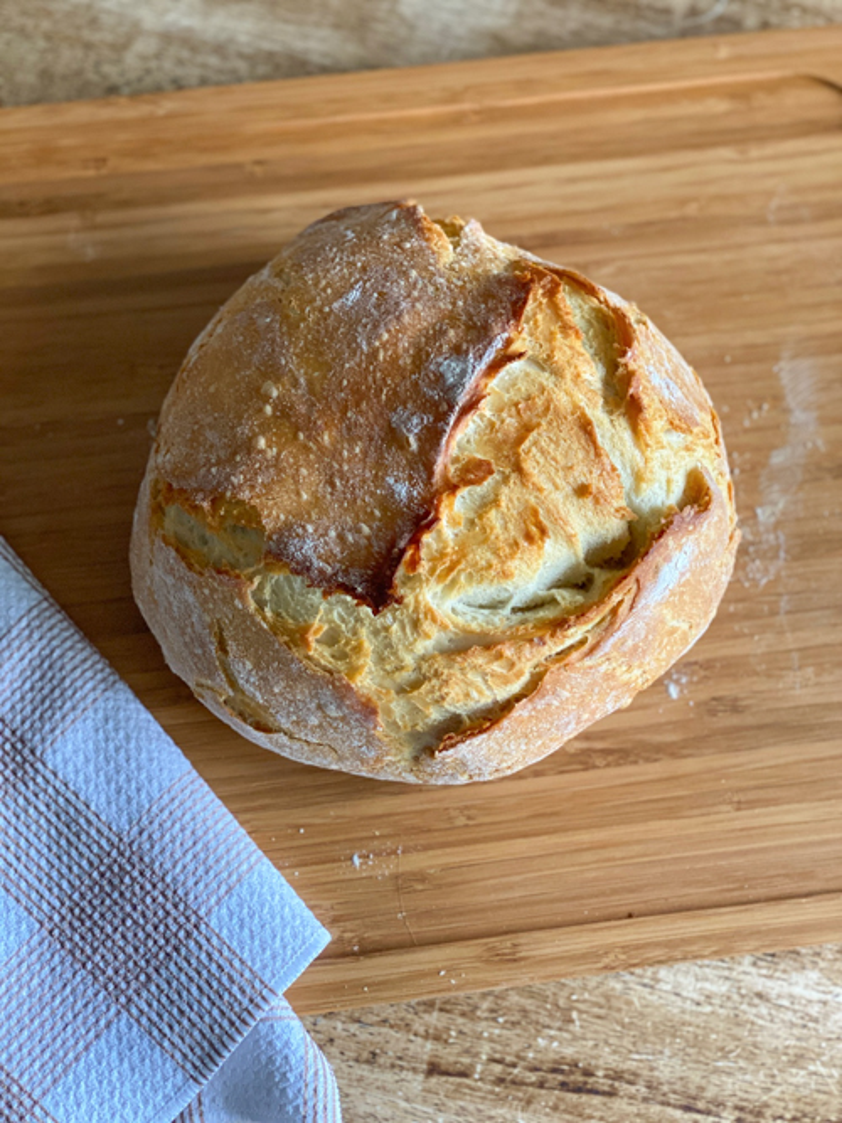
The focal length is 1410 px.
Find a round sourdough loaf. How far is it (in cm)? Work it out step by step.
Pixel: (430, 505)
Endpoints: (137, 531), (728, 475)
Span in pixels = √((728 - 137)² + (531 - 475)²) = 594 px
Real span ≈ 21.0 cm
Distance from the camera = focal length × real span / span in pixels = 1410 × 21.0 / 594 = 49.8 cm
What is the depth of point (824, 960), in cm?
60.2
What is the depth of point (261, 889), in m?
0.56
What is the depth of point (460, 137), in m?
0.62
